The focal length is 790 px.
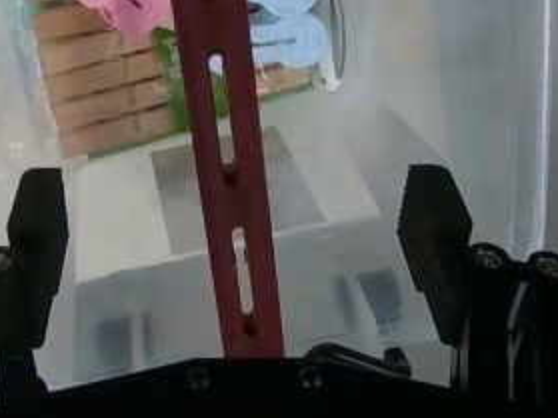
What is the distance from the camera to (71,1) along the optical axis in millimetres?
317

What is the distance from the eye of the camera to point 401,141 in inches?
15.95

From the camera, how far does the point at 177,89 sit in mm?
350

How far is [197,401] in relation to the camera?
122mm

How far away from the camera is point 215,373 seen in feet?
0.416

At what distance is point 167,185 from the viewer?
0.358 m

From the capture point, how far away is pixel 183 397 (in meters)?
0.123

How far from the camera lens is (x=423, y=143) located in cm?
40.7

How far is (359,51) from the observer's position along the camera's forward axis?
0.382 metres
